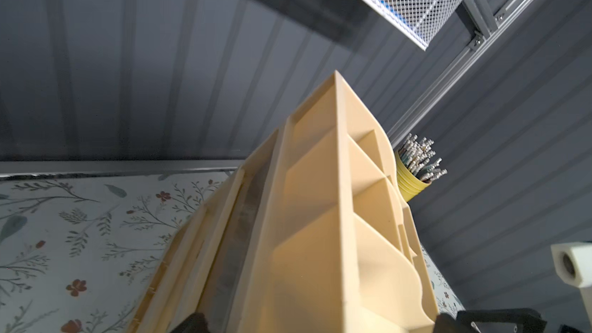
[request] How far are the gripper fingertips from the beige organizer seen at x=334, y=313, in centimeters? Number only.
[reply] 3.1
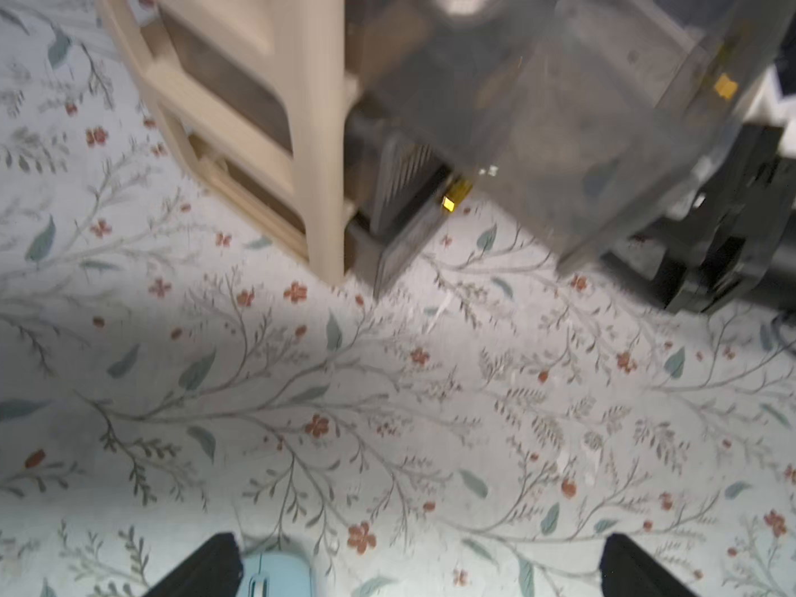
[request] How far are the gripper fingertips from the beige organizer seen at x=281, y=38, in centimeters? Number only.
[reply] 15.9
